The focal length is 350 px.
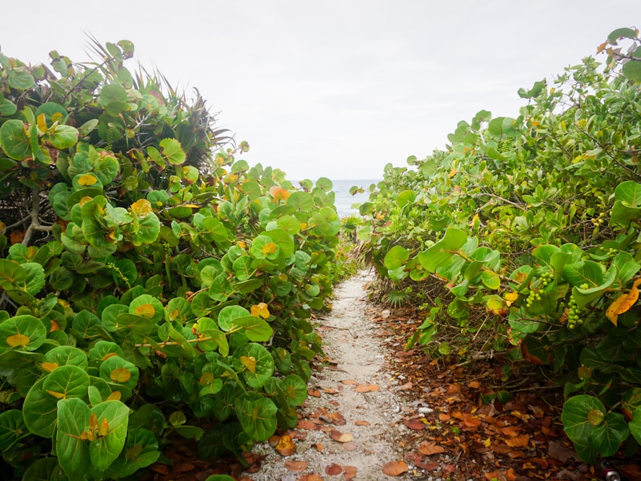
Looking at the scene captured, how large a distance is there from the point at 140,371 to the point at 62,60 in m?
1.59

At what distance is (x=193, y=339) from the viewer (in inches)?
47.8

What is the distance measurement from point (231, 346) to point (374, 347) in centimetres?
218

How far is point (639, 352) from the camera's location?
1356mm

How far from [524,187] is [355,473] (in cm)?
188

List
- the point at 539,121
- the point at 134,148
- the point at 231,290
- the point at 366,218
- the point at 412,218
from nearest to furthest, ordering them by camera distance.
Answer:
the point at 231,290 → the point at 134,148 → the point at 539,121 → the point at 412,218 → the point at 366,218

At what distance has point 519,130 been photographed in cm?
269

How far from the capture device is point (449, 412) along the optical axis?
2.12m

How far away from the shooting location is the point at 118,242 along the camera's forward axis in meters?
1.41

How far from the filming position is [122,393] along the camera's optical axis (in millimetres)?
1028

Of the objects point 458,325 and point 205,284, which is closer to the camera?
point 205,284

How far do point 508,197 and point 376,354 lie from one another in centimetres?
174

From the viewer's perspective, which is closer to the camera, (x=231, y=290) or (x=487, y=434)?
(x=231, y=290)

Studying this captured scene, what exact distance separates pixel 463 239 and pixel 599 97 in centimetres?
213

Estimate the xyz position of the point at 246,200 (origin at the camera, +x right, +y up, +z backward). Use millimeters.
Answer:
(-396, 213, -1875)

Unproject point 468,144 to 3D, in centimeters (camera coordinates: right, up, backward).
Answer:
(132, 86, -315)

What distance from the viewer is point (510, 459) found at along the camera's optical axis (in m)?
1.69

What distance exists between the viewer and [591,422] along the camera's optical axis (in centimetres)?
126

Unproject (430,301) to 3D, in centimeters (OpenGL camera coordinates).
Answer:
(110, -61, -354)

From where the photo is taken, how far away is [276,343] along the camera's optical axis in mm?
2289

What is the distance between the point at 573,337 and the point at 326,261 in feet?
5.04

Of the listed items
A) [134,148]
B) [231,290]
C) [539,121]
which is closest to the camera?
[231,290]
